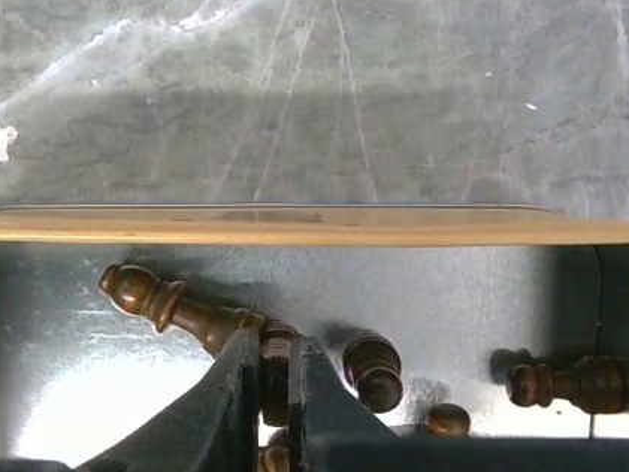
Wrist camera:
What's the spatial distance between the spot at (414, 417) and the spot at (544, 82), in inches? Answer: Just about 3.9in.
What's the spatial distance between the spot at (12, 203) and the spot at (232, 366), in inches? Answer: Just about 3.8in.
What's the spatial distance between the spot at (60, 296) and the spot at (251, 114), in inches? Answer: Just about 2.9in.
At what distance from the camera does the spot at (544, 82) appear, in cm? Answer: About 17.8cm from the camera.
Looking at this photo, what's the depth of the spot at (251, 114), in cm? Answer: I'd say 17.7cm.
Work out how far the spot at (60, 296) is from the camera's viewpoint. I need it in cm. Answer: It's about 17.8cm away.
